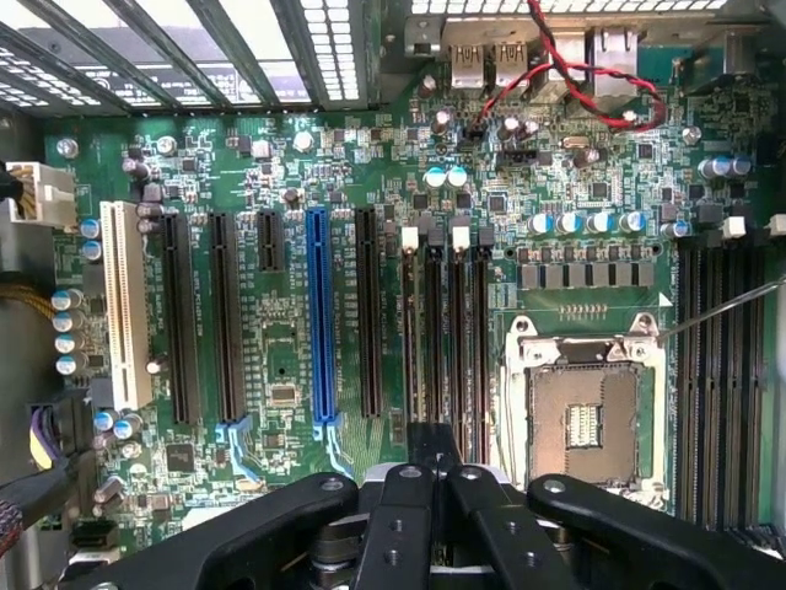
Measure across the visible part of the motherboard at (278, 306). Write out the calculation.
Actual size ≈ 27.5 cm
Endpoints: (56, 322), (687, 279)
Apparent size = √((687 − 56)² + (322 − 279)²) = 632 px
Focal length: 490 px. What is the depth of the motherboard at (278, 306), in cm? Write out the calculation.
Distance from the camera = focal length × actual size ÷ apparent size = 490 × 27.5 ÷ 632 = 21.3 cm
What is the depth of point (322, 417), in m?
0.207
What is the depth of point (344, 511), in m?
0.101
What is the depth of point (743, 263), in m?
0.214
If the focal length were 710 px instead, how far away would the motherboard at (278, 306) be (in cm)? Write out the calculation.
Distance from the camera = focal length × actual size ÷ apparent size = 710 × 27.5 ÷ 632 = 30.9 cm
